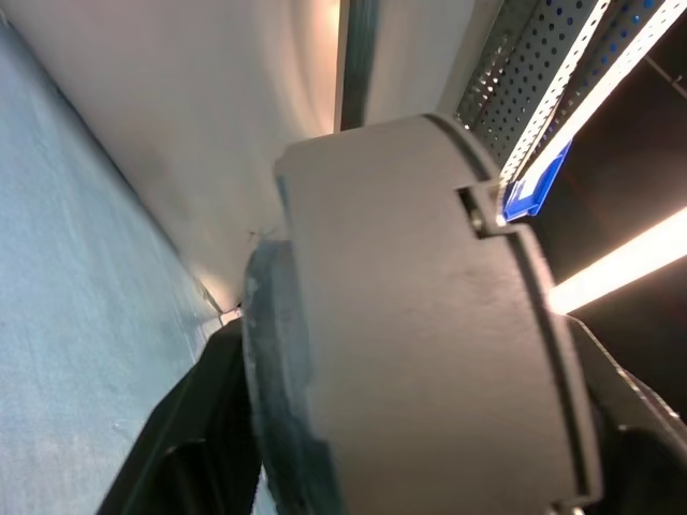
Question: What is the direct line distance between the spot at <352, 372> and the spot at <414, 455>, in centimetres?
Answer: 1.5cm.

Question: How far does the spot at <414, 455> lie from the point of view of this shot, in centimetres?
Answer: 6.1cm.

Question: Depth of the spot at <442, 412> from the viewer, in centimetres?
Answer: 6.2cm.

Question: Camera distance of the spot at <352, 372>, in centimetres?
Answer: 6.2cm.

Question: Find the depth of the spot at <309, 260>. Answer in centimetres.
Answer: 6.7cm.

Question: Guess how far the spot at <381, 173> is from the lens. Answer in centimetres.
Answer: 7.2cm.

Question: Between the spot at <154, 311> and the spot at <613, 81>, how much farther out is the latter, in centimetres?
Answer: 15.9cm.

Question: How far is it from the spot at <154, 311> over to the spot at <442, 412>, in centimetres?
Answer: 50.7cm.

